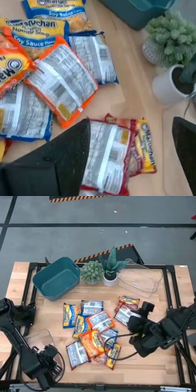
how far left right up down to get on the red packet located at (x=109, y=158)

Left 1.9 cm; down 15.6 cm.

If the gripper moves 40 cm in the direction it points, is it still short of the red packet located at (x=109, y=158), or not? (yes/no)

No.

